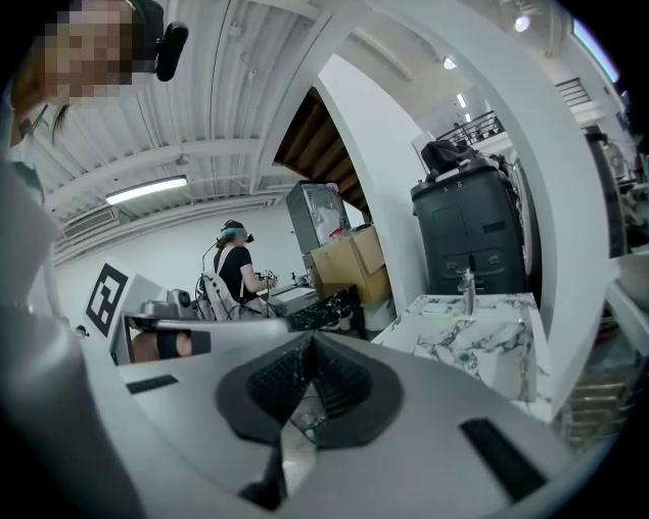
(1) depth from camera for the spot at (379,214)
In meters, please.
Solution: 0.95 meters
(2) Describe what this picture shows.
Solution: A fisheye view from a gripper shows a white-walled workshop with a marbled sink counter, a big dark bin, cardboard boxes and a person wearing headgear in the background.
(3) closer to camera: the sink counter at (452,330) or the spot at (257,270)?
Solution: the sink counter at (452,330)
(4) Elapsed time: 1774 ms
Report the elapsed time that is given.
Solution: The elapsed time is 1774 ms.
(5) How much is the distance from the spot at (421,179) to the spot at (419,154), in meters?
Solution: 0.51 meters
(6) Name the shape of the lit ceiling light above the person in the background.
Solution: Rectangular
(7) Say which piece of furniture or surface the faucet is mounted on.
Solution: The marbled white counter
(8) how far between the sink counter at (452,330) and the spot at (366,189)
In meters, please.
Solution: 0.91 meters
